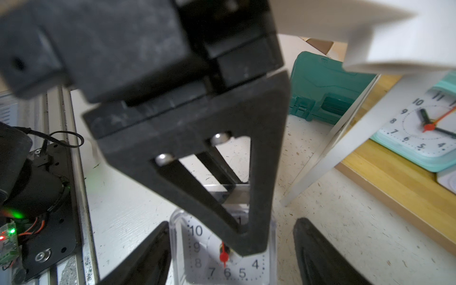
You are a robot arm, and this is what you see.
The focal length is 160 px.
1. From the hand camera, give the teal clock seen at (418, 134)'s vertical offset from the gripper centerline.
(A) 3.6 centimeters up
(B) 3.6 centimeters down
(A)
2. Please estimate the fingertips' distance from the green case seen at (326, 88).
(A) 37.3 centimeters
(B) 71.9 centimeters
(A)
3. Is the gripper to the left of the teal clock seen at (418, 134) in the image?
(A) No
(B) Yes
(B)
